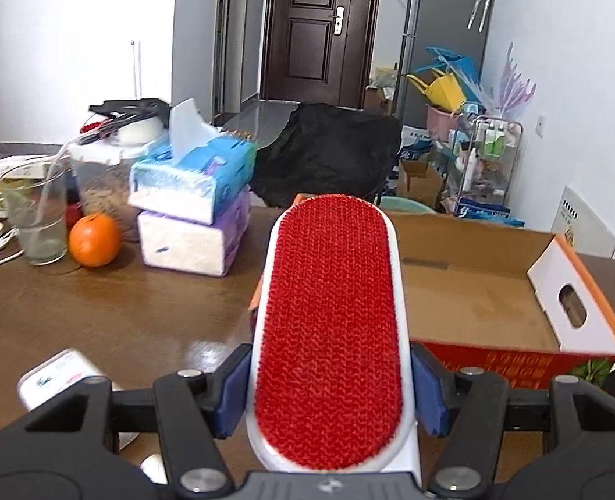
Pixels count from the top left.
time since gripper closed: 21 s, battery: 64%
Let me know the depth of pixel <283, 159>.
67.1 in
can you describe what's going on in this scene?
a gripper is holding a long white object with a fuzzy red face above a brown table. the table also has an orange, tissue packs, a glass and an open cardboard box on it. behind it there's a black covered shape, some cluttered shelves and a dark door.
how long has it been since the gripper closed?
it's been 21 s since the gripper closed.
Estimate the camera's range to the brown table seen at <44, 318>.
15.1 in
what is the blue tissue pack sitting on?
a purple and white tissue pack
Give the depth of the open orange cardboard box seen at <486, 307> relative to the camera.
18.1 in
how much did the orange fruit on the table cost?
i can't tell the price of the orange from a photo.
